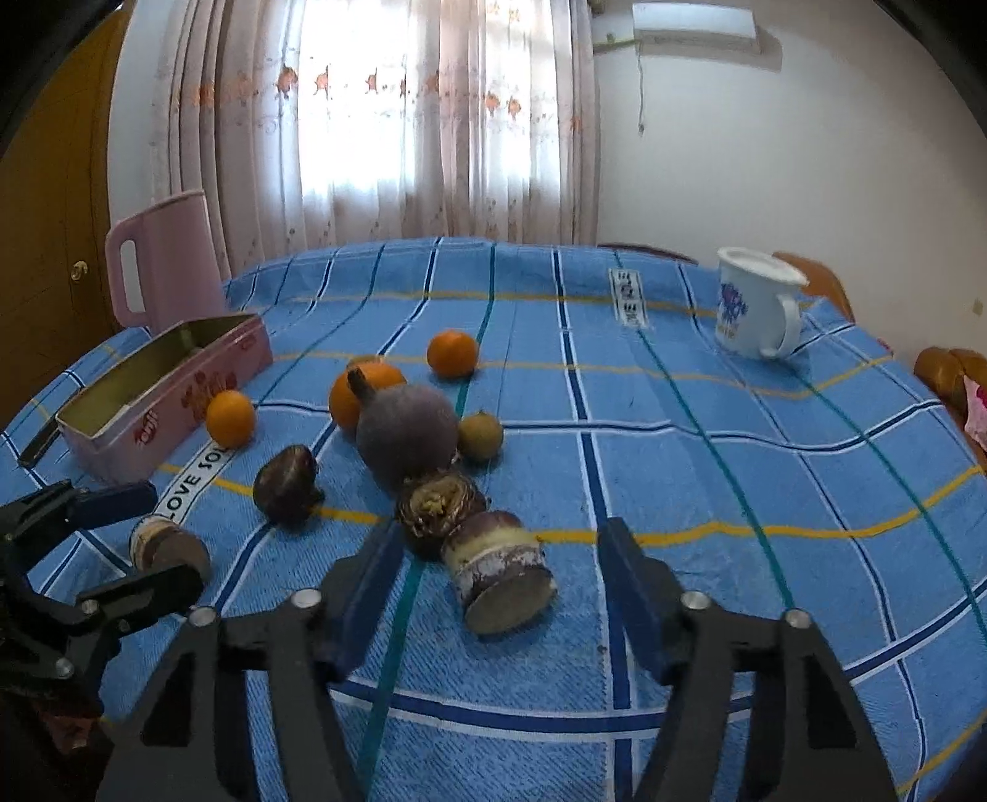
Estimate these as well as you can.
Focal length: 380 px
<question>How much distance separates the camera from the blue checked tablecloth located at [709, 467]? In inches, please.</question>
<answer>~7.1 inches</answer>
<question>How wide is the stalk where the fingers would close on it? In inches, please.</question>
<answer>~1.2 inches</answer>
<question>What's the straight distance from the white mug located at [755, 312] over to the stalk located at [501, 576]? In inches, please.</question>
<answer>~13.4 inches</answer>
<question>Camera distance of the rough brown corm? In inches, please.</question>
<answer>~5.6 inches</answer>
